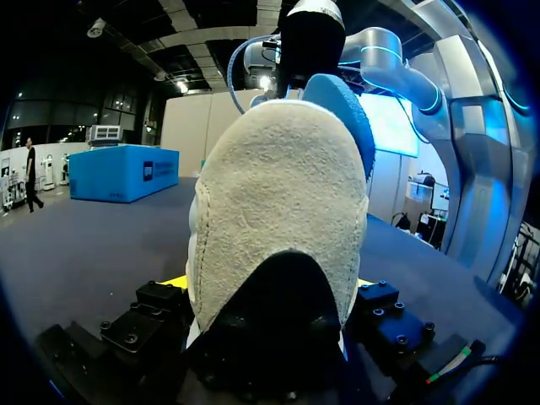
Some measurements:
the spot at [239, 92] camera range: 2.0 m
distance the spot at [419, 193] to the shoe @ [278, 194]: 3.1 m
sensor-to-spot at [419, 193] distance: 2.1 m
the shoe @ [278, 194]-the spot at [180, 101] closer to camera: the shoe @ [278, 194]
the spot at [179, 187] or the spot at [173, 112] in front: the spot at [179, 187]
